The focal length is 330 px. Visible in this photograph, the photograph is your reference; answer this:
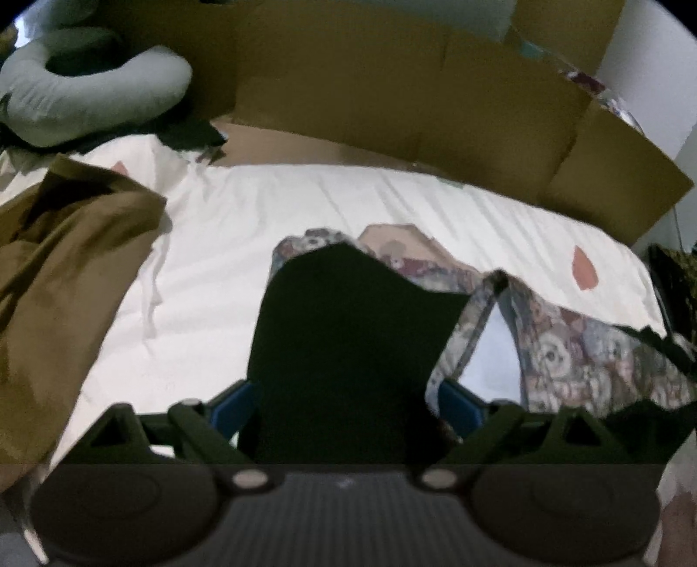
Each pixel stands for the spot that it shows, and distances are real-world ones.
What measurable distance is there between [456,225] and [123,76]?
41.5 cm

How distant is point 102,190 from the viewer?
21.0 centimetres

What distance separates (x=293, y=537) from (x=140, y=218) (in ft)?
0.88

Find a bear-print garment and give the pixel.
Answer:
(562, 353)

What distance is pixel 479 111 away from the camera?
340 millimetres

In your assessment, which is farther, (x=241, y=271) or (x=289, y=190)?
(x=289, y=190)

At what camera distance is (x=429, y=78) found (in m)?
0.33

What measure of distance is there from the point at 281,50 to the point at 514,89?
1.016 ft

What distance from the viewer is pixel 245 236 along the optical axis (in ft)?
0.93

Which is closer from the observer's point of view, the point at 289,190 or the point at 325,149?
the point at 289,190

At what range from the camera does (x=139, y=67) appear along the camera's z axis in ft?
0.76

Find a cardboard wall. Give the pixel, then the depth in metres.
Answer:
[392, 96], 0.363 metres

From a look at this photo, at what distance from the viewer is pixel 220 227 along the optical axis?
28.3cm

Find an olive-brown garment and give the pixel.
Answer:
(57, 271)

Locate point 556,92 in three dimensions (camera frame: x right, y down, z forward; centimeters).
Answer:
(27.0, -27.6, 27.8)

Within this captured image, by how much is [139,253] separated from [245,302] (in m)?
0.11

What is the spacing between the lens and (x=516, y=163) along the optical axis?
37.9 cm

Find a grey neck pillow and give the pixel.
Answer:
[87,96]

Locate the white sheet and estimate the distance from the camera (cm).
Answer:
(305,210), 31.2 cm

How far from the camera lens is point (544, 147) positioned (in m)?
0.34

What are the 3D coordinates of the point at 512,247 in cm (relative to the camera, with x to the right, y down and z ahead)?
(19.7, -7.2, 34.2)

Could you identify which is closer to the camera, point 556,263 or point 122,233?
point 122,233
